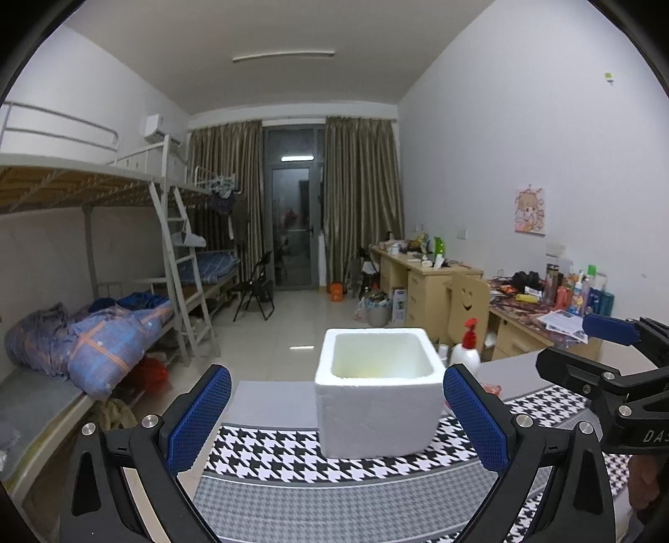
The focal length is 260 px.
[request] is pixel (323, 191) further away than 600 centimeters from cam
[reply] No.
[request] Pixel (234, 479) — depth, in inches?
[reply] 11.5 inches.
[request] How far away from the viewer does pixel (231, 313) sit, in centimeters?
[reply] 304.1 centimeters.
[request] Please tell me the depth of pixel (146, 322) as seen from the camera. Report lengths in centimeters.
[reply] 126.6 centimeters.
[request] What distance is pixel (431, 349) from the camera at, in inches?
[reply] 14.9 inches.
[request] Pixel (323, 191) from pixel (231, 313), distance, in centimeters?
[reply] 219.8 centimeters.
